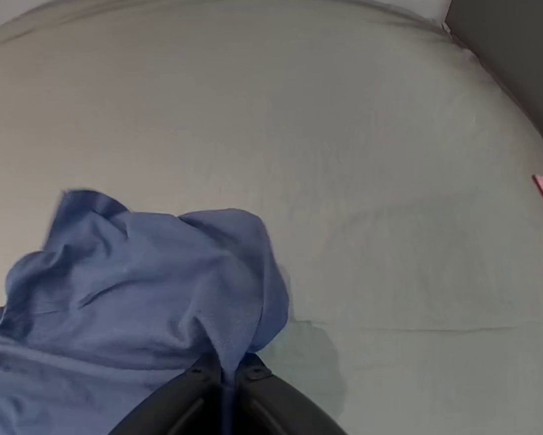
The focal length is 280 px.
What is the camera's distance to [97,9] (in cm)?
55.0

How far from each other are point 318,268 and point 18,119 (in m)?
0.464

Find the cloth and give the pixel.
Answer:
(117,293)

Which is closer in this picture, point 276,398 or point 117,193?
point 276,398

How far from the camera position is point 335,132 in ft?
1.053

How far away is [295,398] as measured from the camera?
0.240ft

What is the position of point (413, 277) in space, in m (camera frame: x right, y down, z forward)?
(0.132, 0.052, 0.236)

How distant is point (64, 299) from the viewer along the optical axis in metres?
0.161

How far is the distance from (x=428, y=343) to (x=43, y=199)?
397 millimetres

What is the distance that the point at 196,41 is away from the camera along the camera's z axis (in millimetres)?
420

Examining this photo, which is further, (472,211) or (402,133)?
(402,133)

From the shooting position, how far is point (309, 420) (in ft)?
0.204

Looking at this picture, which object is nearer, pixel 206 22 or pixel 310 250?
pixel 310 250

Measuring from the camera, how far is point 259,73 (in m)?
0.373

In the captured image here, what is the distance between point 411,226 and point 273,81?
0.853 ft

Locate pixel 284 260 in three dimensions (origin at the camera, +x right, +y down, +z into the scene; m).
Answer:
(0.011, 0.035, 0.227)

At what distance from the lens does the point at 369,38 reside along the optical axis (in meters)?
0.526

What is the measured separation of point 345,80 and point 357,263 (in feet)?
0.973
